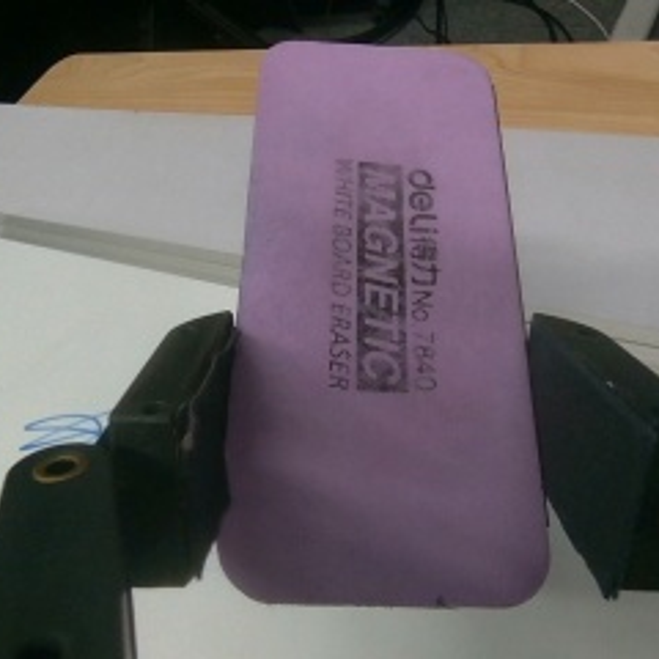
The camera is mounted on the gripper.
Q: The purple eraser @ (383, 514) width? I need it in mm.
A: Probably around 45 millimeters.
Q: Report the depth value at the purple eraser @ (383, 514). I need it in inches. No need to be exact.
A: 3 inches from the camera.
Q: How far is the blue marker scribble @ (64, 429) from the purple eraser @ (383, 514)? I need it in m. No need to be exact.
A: That's roughly 0.21 meters.
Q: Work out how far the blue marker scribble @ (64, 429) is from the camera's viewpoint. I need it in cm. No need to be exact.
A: It's about 26 centimeters away.
